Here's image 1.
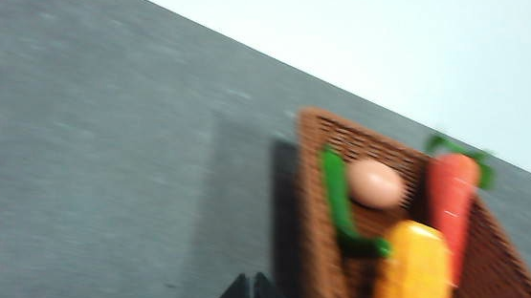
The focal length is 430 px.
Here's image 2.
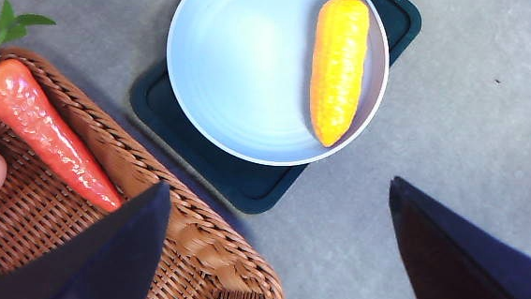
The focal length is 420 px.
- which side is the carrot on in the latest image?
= left
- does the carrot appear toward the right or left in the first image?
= right
